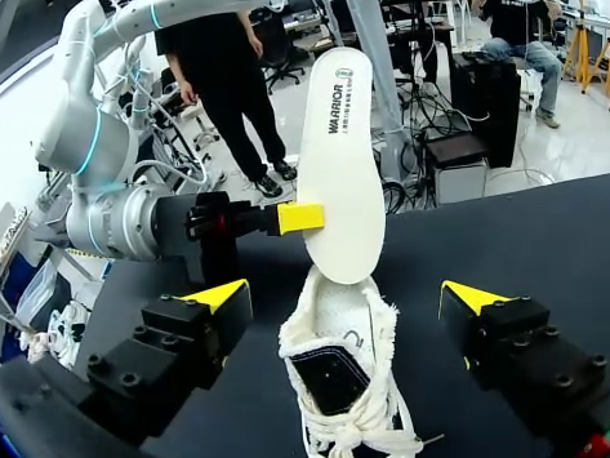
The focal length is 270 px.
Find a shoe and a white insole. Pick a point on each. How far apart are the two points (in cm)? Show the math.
Shoe: at (344, 401), depth ≈ 15.3 cm
White insole: at (344, 169), depth ≈ 24.6 cm
Gap across the image ≈ 17.1 cm
Depth gap = 24.6 − 15.3 = 9.3 cm
Total distance = √(gap across the image² + depth gap²) = √(17.1² + 9.3²) = 19.5 cm
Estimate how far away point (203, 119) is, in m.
3.018
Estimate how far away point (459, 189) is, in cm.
112.5
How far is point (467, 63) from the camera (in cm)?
118.4
